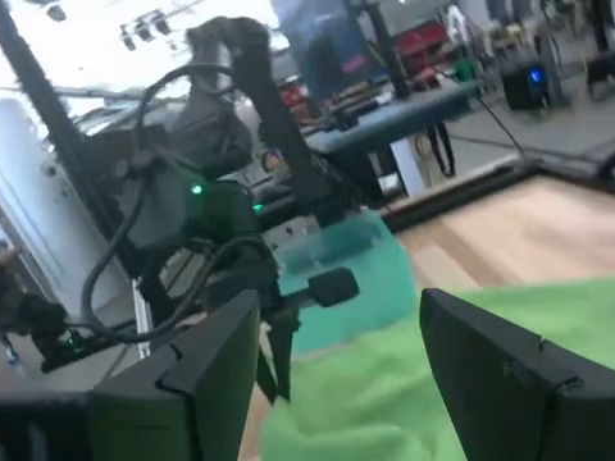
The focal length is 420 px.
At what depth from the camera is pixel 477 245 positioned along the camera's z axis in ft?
1.89

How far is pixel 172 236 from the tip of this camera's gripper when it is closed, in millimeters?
236

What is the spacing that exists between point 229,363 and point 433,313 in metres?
0.05

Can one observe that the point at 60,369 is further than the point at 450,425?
Yes

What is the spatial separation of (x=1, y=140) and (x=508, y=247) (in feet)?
14.90

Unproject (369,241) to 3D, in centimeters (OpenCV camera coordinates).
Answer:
(9.8, 1.7, 66.6)

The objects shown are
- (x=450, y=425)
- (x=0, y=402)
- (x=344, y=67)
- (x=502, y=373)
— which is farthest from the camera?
(x=344, y=67)

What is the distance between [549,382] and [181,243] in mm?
299

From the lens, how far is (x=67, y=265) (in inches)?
155.02

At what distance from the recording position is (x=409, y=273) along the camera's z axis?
492 mm

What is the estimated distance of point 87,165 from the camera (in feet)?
2.36

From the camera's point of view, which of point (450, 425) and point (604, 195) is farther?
point (604, 195)

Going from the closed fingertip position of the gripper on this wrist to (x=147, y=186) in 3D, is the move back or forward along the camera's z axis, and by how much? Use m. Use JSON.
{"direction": "forward", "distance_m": 0.206}

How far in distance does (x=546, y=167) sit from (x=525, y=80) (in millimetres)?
4585

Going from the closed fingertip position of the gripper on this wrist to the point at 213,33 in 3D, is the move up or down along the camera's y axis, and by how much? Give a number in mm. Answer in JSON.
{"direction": "up", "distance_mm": 240}

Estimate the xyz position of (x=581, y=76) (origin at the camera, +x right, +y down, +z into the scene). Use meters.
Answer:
(3.040, -1.717, 4.657)

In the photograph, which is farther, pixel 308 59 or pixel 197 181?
pixel 308 59

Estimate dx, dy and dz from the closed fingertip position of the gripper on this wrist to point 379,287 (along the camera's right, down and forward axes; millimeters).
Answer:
(77, 48, 383)

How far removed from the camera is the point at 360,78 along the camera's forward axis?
1077mm

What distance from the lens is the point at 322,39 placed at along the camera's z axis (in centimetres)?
116.1

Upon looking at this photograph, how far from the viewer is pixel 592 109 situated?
13.181 ft

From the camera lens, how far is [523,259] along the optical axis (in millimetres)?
491

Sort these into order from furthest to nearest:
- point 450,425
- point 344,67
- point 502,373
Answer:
point 344,67 → point 450,425 → point 502,373

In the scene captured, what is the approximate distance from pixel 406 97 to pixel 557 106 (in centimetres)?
382.4

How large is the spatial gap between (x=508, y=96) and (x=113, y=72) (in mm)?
4265

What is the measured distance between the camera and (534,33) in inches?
188.68

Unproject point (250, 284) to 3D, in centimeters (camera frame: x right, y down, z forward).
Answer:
(-4.5, 4.3, 32.5)
